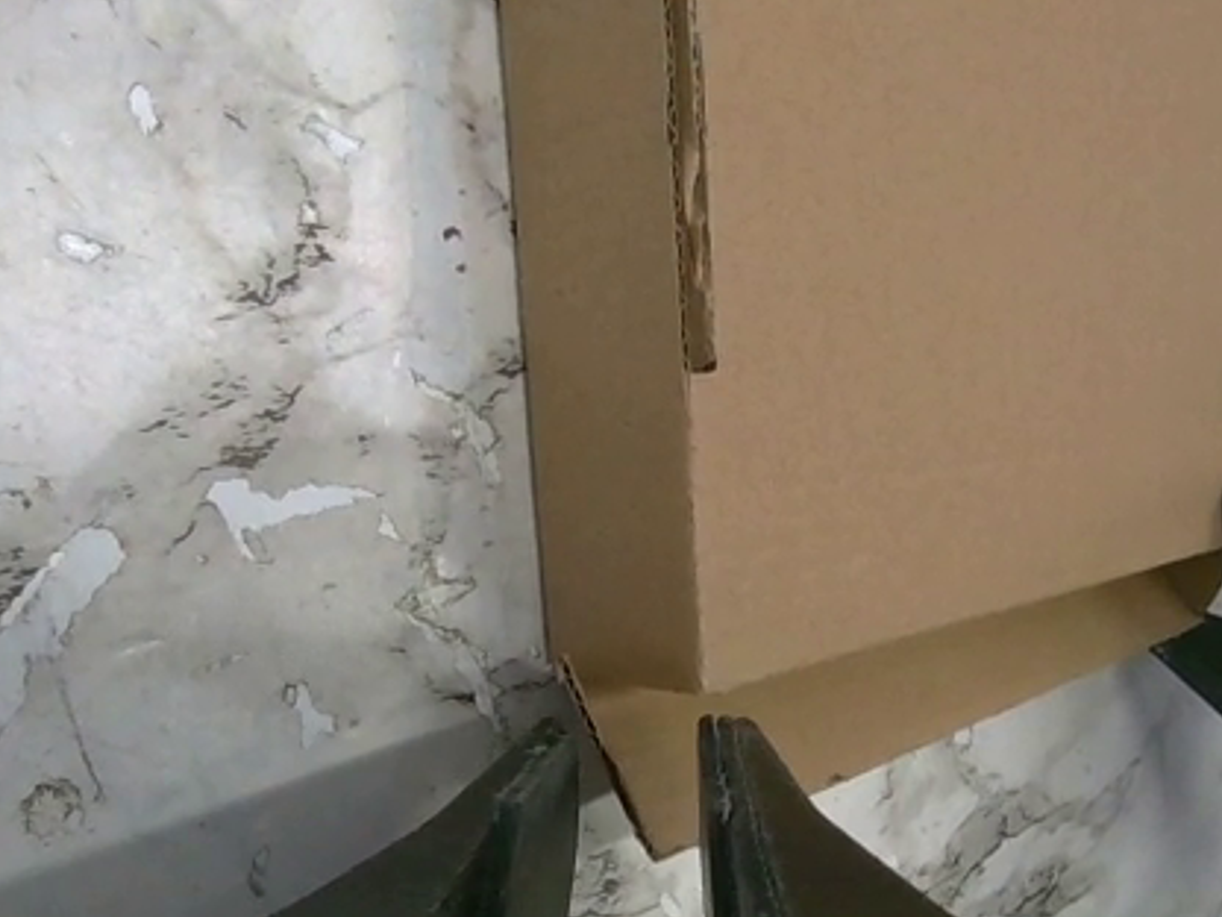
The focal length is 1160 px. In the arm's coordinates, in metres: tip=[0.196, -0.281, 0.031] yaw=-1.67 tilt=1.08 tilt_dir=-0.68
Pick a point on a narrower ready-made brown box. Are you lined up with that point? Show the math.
Narrower ready-made brown box: at (888, 166)
Where the gripper would land if it went straight down: (593, 736)
Offset right in the image ≈ 0.037 m
Offset up in the image ≈ 0.079 m
Image right, in the arm's axes = (cos(yaw), sin(yaw)) = (cos(-1.67), sin(-1.67)) = (-0.099, -0.995)
Image up, in the arm's axes = (-sin(yaw), cos(yaw)) = (0.995, -0.099)
Move = offset right × image right + offset up × image up = 0.037 × (-0.099, -0.995) + 0.079 × (0.995, -0.099) = (0.075, -0.045) m
Goal = tip + move = (0.196, -0.281) + (0.075, -0.045) = (0.271, -0.326) m
Length of the move = √(0.075² + (-0.045)²) = 0.087 m
Lined up (within 0.02 m)? 0.087 ≥ 0.02, so no
